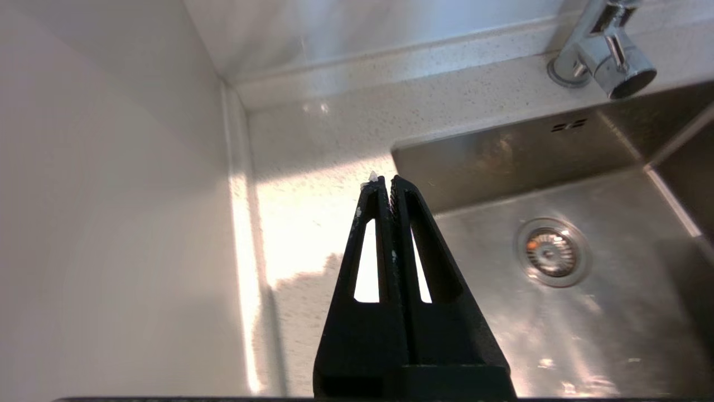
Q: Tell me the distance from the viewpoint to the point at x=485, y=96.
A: 0.477 meters
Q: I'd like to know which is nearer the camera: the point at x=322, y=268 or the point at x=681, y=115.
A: the point at x=322, y=268
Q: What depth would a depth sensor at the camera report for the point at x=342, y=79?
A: 0.478 meters
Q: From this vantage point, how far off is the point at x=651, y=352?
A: 0.501 meters
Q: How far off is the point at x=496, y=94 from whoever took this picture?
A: 0.475 meters
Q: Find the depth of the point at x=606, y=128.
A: 0.509 meters
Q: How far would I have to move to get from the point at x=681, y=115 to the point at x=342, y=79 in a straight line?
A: 0.502 meters
